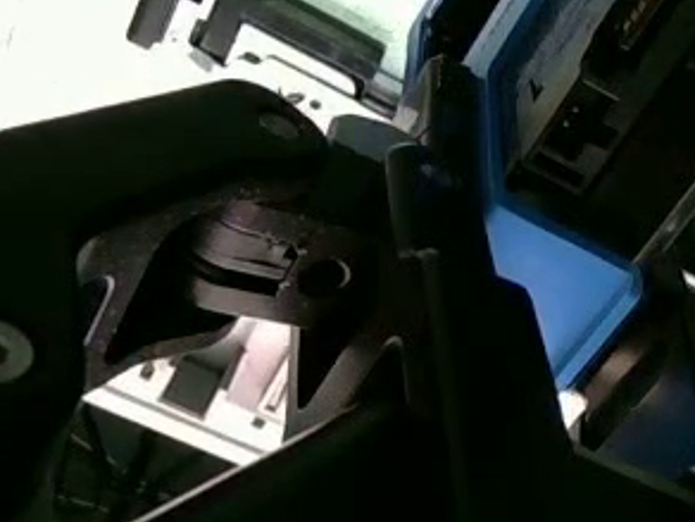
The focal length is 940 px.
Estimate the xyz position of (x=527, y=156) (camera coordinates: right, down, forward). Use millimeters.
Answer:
(26, -15, 133)

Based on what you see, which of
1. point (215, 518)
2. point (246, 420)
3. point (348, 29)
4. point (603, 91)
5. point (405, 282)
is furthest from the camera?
point (246, 420)

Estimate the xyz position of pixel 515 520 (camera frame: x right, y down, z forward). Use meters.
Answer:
(0.013, 0.020, 0.073)

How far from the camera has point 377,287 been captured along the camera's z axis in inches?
4.42

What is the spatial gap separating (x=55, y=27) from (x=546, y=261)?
43.4cm

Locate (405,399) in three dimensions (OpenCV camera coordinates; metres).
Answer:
(0.006, 0.013, 0.089)

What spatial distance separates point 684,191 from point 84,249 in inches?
3.28

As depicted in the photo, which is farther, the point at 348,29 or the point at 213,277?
the point at 348,29

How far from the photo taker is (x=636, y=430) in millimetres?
119

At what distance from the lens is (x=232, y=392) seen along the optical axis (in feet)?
2.020

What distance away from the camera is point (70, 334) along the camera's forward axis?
7.6cm

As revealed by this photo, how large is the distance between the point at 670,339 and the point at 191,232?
0.063 meters

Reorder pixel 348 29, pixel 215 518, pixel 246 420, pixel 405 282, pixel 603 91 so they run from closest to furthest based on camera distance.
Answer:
pixel 215 518 → pixel 405 282 → pixel 603 91 → pixel 348 29 → pixel 246 420

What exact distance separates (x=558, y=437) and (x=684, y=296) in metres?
0.052

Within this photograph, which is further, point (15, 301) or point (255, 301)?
point (255, 301)

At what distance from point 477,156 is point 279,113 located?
3.3 centimetres

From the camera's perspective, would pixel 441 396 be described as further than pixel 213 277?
No

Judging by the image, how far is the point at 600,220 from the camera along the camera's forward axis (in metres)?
0.134

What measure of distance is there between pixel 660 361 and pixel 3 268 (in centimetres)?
8.2

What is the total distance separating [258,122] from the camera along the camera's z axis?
0.108 meters

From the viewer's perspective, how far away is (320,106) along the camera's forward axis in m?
0.320

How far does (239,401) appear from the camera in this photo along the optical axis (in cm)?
62.0

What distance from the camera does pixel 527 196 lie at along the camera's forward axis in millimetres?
133
